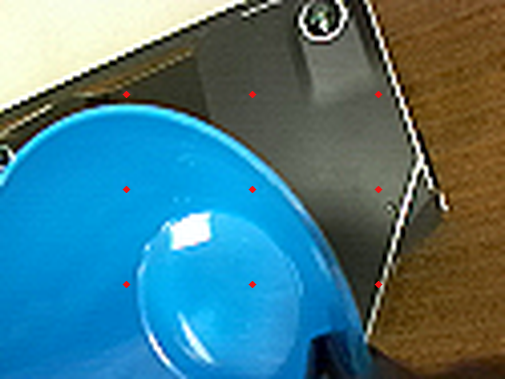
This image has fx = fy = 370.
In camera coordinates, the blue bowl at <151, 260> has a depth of 7.6 in.
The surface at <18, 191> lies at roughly 6.0 in from the camera.
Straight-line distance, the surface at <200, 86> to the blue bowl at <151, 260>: 14.9 in.
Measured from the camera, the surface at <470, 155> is 20.4 in away.
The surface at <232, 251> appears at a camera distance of 6.9 in.
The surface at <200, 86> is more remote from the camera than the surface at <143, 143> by 14.8 in.
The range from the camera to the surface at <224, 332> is 7.0 in.
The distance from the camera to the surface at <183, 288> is 7.4 in.
